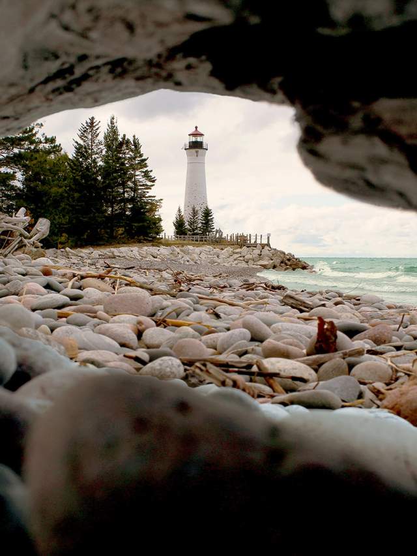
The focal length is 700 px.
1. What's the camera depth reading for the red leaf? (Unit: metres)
2.4 meters
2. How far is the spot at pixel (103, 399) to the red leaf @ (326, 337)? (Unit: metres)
1.1 meters
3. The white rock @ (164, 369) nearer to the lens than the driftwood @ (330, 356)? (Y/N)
Y
